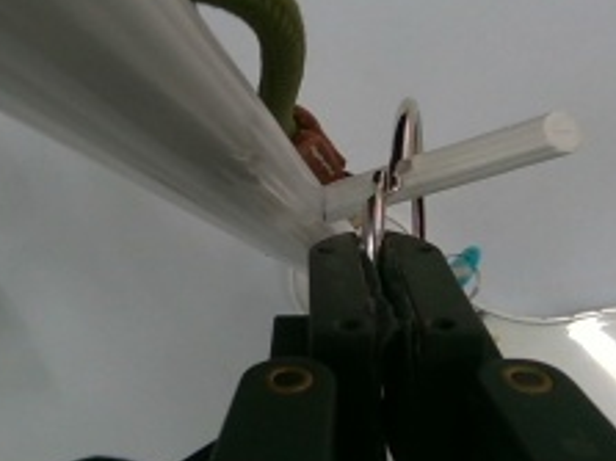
1. From the camera, how far is point (45, 409) (cm)? Leave out the unit.
28.4
2. From the camera, how far is point (545, 224) (cm)? Leave out the unit.
24.6
3. From the camera, how far is point (578, 288) (cm)? Leave out the unit.
23.8
4. From the camera, how far is point (446, 293) (cm)? Leave out the unit.
8.9
5. From the camera, how far is point (280, 208) (cm)? Leave out the unit.
10.9
6. From the camera, how far is point (252, 222) (cm)? Leave out the unit.
11.0
